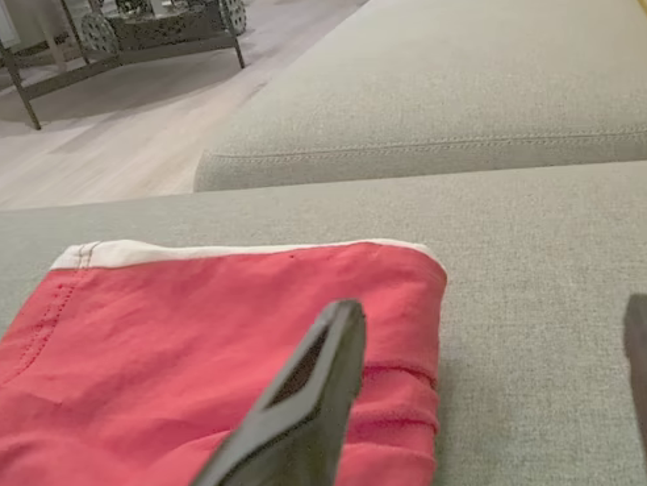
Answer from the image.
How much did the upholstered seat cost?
The photo doesn't show its price, so I can't tell.
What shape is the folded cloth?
It is roughly rectangular.
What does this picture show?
A folded piece of reddish-pink fabric with a white edge lies on a light grey-green upholstered surface, with gripper fingers in front and a dark-framed piece of furniture on a pale wooden floor behind.
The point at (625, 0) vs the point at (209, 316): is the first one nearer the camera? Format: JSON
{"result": false}
